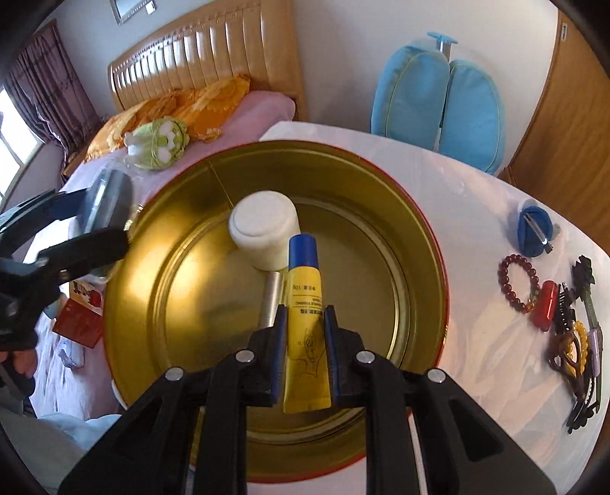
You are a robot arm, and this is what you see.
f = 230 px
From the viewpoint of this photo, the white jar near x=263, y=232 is 0.178 m away.
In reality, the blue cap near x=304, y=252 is 0.017 m wide.
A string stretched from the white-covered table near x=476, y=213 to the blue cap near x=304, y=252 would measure 0.244 m.
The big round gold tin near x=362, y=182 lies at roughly 0.193 m from the camera.
